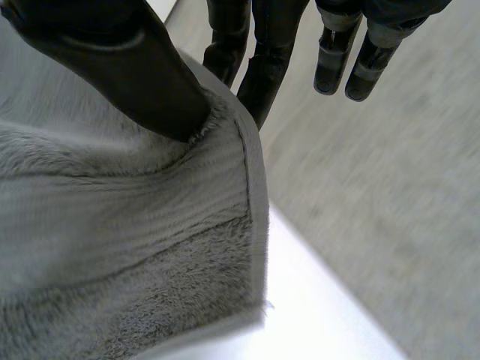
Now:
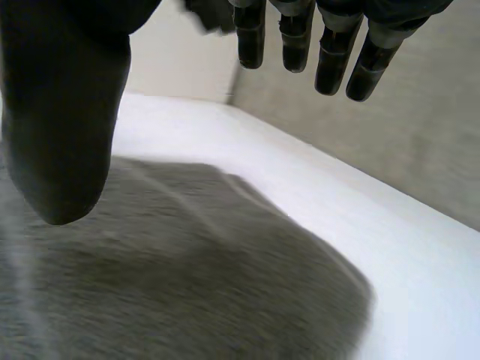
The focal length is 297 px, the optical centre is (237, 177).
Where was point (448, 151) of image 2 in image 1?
[290, 162]
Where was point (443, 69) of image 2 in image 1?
[304, 98]
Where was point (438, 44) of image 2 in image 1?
[307, 77]
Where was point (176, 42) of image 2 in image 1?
out of view
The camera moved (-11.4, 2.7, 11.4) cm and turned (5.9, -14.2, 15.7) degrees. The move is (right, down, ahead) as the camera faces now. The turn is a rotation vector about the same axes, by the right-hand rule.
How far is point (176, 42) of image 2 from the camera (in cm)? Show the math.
Match in image 1: out of view, so can't triangulate
Estimated depth ≈ 78.3 cm
